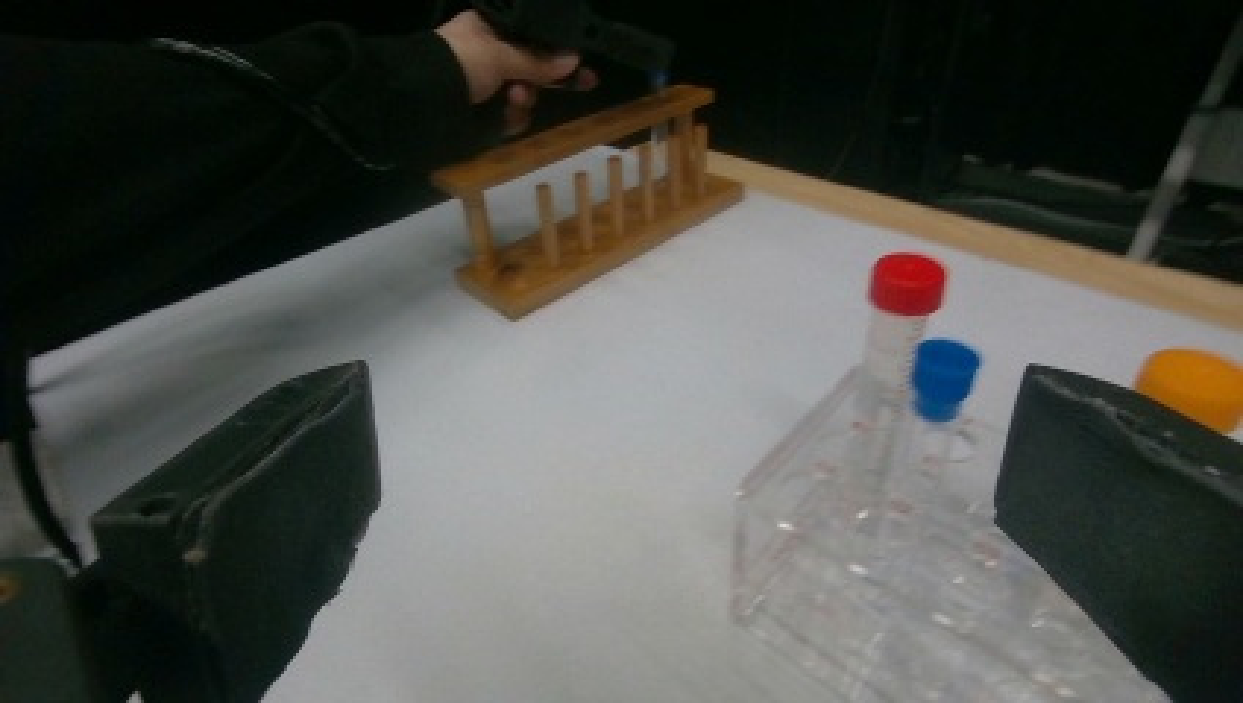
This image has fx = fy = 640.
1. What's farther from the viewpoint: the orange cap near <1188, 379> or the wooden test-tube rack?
The wooden test-tube rack.
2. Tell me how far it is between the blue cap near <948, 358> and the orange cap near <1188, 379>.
0.051 meters.
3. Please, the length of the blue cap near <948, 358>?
0.022 meters.
